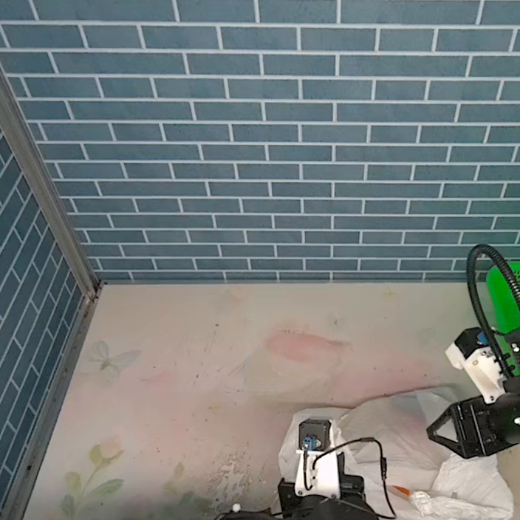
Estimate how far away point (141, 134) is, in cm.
99.6
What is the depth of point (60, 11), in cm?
84.0
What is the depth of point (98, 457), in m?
0.970
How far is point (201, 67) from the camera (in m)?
0.903
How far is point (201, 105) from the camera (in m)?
0.957
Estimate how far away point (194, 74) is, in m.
0.914
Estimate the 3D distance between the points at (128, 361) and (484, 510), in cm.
73.8
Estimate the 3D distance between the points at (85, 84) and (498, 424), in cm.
86.0
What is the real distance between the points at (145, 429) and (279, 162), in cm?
56.4
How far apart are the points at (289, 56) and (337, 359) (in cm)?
56.1
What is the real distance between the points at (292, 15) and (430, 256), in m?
0.576
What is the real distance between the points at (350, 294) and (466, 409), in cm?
63.8
